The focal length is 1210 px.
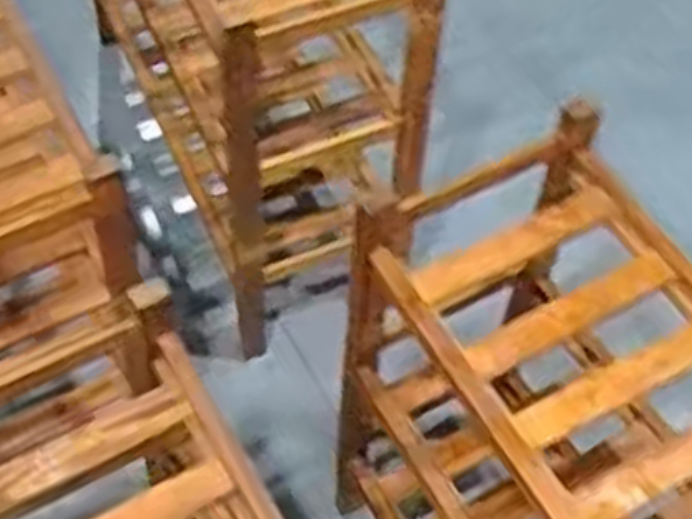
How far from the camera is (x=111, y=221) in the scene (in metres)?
1.375

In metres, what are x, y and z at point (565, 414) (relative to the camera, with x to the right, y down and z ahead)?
(0.188, 0.131, 1.072)

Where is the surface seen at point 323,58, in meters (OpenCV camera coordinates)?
(-0.030, -0.276, 1.648)

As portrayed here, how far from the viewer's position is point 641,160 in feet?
7.323

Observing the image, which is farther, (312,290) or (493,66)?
(493,66)

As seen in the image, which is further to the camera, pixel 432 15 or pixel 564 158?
pixel 432 15

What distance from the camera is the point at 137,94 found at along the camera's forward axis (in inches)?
88.14

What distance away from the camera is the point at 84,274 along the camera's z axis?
1439mm

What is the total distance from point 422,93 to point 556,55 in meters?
0.923

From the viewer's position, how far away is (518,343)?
1149 mm

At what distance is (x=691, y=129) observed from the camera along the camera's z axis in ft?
7.456

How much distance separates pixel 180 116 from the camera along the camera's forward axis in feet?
6.364

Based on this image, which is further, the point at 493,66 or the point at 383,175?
the point at 493,66

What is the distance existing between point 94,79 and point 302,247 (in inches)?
30.48

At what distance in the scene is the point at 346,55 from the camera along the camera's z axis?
1.656 meters

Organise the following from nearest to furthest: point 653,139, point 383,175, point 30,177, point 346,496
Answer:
point 30,177
point 346,496
point 383,175
point 653,139

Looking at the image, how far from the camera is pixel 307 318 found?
1.884 m

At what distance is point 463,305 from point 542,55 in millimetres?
1116

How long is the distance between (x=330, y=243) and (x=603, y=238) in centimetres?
48.1

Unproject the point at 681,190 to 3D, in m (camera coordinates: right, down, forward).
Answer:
(0.600, -0.127, 2.206)

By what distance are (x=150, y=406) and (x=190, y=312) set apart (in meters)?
0.899

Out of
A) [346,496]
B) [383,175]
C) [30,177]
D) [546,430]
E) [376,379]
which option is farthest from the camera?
[383,175]

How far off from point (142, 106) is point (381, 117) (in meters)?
0.814
